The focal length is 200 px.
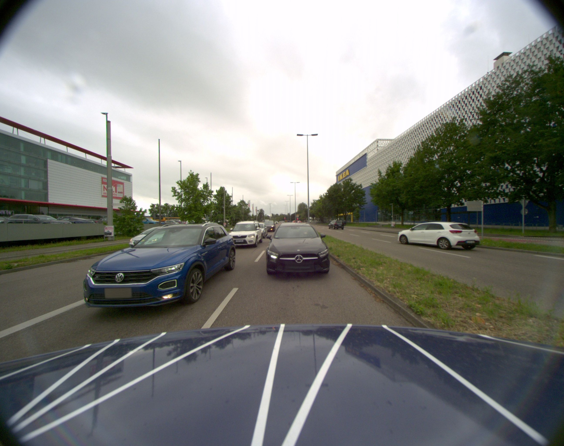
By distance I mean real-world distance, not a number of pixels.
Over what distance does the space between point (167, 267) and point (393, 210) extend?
4851cm

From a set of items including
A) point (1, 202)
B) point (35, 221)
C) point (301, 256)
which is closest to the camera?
point (301, 256)

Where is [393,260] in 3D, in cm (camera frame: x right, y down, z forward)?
(432, 138, 778)

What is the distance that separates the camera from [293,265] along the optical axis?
4875 millimetres

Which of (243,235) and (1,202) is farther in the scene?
(1,202)

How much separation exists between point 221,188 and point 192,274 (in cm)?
4908

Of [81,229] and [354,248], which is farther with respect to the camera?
[81,229]

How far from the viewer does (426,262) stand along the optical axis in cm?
747

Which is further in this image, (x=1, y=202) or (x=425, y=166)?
(x=1, y=202)

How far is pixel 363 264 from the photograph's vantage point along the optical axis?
6324 millimetres

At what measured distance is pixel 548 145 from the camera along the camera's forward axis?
16.1 metres

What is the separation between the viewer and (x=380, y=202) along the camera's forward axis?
4572 centimetres

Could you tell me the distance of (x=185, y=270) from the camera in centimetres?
361

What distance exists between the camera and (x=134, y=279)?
3.13 metres

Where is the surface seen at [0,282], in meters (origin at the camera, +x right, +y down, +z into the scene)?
(-9.00, 1.82, 6.31)

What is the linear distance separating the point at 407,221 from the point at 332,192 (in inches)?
940

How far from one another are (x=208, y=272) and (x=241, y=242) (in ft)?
22.2

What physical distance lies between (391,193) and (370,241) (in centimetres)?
2990

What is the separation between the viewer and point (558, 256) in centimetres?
835

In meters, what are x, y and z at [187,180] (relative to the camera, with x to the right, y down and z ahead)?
(-17.05, -7.86, 35.11)

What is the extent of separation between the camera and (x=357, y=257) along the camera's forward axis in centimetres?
745

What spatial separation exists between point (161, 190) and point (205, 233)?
2272 cm

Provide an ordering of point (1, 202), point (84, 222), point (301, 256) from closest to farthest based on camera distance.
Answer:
point (301, 256) < point (84, 222) < point (1, 202)
